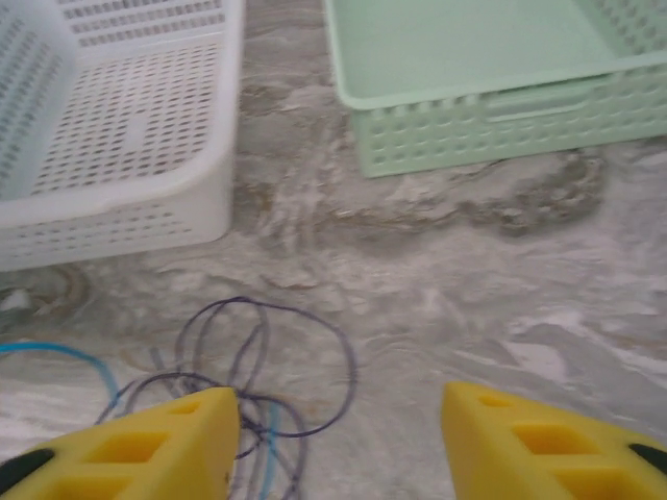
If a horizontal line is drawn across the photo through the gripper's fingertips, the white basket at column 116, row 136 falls above it.
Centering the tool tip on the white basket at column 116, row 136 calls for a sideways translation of 20.2 centimeters left.
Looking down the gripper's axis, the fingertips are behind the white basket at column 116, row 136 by 31.4 centimeters.
